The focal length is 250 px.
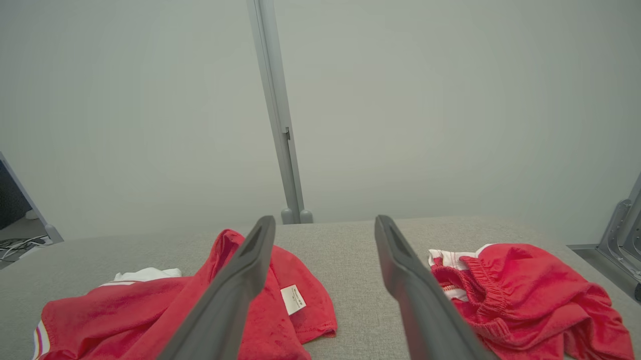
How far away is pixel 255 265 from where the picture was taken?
0.079 m

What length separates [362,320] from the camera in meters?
0.271

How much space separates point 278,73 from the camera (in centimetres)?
63.1

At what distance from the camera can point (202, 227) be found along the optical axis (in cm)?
88.6

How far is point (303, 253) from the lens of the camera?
394 mm

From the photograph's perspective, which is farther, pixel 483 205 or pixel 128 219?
pixel 128 219

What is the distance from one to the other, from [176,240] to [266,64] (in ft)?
1.567

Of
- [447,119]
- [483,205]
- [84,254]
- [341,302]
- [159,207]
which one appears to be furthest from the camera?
[159,207]

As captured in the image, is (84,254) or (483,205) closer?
(84,254)

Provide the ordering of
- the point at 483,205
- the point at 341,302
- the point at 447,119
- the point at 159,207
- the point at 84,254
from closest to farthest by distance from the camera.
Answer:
the point at 341,302 → the point at 84,254 → the point at 447,119 → the point at 483,205 → the point at 159,207

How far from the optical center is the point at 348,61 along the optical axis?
599 millimetres

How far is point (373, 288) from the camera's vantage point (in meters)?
0.312

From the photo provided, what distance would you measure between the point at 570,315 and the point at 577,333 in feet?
0.071

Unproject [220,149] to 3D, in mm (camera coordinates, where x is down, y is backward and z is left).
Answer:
(-154, -751, 297)

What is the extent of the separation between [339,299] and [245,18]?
0.668 meters

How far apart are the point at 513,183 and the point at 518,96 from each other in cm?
23.8

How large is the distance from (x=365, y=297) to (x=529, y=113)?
65.6 cm

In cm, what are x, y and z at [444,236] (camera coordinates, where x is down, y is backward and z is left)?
(6.0, -40.6, -20.9)

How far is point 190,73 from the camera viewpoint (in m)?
0.661

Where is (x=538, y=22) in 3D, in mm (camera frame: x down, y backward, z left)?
(-398, -517, -493)

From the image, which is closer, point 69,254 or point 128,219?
point 69,254

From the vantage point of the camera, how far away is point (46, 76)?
69.7 cm

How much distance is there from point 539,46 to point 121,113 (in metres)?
1.119
